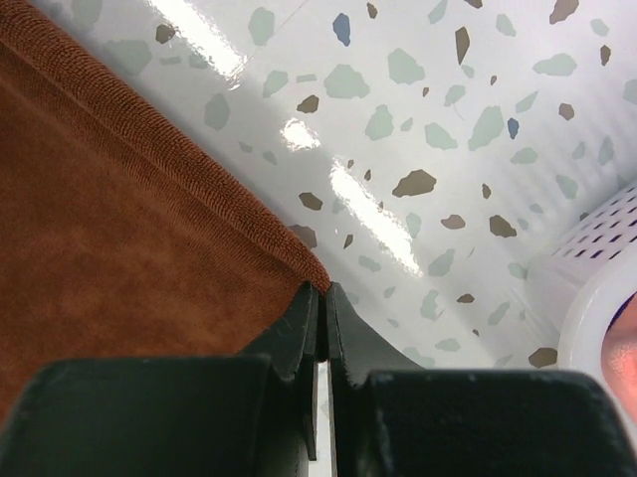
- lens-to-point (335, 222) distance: 0.22 m
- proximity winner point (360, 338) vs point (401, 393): point (401, 393)
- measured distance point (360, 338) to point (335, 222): 0.14 m
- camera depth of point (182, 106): 0.21 m
